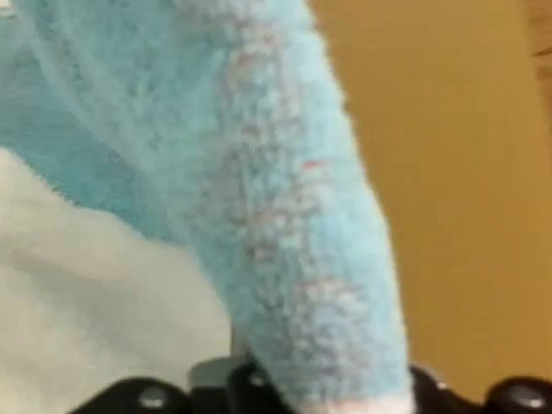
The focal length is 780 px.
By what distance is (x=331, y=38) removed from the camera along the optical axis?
0.774 feet

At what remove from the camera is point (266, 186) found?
0.116 metres

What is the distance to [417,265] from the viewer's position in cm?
24.3

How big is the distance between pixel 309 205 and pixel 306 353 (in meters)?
0.022

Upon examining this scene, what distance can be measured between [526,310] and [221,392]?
0.152 m

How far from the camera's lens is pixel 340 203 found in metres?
0.117

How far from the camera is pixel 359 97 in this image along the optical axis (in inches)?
9.39

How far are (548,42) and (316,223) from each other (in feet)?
3.403

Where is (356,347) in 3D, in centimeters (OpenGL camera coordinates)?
(1.2, -2.1, -11.8)

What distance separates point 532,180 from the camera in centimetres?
25.7

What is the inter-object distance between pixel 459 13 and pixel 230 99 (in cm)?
15.3

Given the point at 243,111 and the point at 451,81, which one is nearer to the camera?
the point at 243,111

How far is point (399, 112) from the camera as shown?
9.56 inches

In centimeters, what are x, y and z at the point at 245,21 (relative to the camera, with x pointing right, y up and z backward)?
(-0.5, 2.6, -11.4)

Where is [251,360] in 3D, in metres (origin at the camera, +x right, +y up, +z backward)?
(-0.004, -0.027, -0.137)

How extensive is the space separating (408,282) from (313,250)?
13.1cm

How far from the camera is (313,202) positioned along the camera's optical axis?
11.6 cm

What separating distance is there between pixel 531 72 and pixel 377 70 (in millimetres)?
51

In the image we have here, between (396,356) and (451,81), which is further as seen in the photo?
(451,81)

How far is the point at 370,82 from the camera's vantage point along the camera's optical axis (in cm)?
24.0
